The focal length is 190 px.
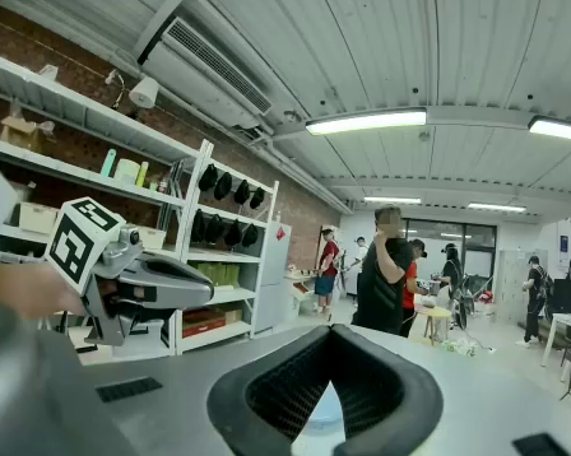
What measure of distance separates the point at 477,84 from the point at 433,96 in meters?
0.447

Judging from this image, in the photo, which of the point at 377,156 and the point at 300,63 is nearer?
the point at 300,63

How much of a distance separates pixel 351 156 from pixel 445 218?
342.1 centimetres

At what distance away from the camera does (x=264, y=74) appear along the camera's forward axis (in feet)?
5.848

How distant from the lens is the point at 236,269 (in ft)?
8.013

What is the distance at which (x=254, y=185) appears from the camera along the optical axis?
2211mm

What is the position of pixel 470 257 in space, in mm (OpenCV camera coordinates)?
(4762, 800, 3562)

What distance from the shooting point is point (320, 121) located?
182.6cm

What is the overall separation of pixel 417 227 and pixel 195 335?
217.99 inches

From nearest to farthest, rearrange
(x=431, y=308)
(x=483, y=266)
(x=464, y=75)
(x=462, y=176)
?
1. (x=464, y=75)
2. (x=431, y=308)
3. (x=462, y=176)
4. (x=483, y=266)

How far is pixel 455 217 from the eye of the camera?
3891 millimetres

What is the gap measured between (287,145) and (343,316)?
339.4 cm

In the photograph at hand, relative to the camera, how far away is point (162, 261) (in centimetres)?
24.5

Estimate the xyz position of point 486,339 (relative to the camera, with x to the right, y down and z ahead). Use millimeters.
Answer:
(3358, 2011, 1929)

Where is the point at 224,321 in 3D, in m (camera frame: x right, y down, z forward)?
(-0.770, 1.124, 2.255)

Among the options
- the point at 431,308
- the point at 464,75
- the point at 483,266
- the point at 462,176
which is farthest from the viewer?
the point at 483,266

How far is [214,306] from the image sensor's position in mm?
2473

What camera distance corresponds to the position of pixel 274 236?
265.4cm

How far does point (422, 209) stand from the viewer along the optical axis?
449.7 centimetres

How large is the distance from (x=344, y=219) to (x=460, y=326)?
13.038 ft

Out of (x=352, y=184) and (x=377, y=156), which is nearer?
(x=377, y=156)

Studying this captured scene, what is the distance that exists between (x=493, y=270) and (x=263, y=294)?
554.2 centimetres
